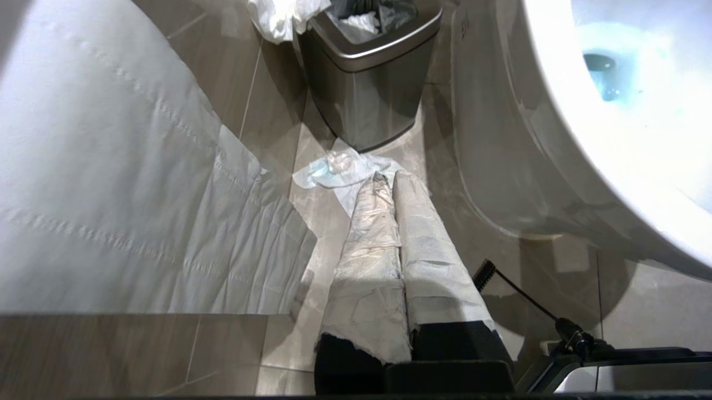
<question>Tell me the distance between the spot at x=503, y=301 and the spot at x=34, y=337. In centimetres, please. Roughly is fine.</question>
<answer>around 69 centimetres</answer>
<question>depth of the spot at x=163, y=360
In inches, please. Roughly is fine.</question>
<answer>around 14 inches</answer>
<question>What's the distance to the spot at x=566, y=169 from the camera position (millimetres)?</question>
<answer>around 333 millimetres</answer>
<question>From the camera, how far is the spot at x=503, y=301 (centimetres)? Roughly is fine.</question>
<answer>around 69 centimetres</answer>
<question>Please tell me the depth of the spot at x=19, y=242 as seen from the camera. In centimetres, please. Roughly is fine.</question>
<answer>around 10 centimetres</answer>
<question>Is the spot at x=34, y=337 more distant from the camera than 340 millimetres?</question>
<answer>nope</answer>
